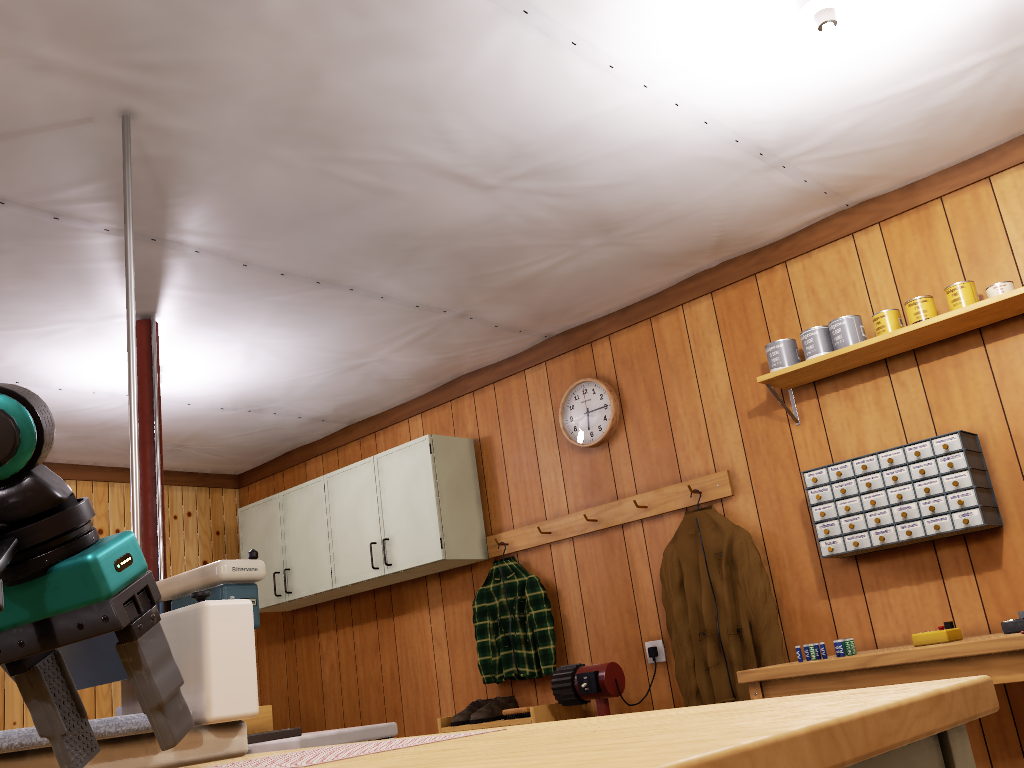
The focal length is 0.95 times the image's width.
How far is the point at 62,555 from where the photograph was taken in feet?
1.939

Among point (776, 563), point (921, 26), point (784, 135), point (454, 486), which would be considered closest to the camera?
point (921, 26)

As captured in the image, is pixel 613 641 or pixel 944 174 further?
pixel 613 641

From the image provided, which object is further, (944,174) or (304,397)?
(304,397)

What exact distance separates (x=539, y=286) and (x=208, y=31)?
1.879 metres

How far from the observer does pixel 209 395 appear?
4.538m

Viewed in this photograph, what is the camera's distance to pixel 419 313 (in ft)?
12.920

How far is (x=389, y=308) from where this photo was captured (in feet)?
12.592

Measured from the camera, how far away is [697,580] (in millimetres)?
3716

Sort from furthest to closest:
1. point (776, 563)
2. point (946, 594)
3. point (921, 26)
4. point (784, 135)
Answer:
point (776, 563) > point (946, 594) > point (784, 135) > point (921, 26)

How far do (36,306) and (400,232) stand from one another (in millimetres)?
1306

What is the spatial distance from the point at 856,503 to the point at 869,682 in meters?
0.726

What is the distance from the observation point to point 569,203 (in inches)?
125.70

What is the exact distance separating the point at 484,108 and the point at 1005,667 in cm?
194.9

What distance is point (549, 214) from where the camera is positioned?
10.664 ft

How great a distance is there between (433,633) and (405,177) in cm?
259.2

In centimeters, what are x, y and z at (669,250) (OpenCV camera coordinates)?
(58.9, -49.9, 367.0)

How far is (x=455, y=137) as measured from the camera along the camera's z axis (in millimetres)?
2716

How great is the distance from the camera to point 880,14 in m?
2.445

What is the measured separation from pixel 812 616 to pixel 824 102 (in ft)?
5.776

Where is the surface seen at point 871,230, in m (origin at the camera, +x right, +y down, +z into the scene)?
(1.280, -0.546, 3.493)

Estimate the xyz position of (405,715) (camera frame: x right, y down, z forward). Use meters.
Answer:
(-0.521, 1.623, 4.802)

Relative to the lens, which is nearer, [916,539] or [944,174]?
[916,539]
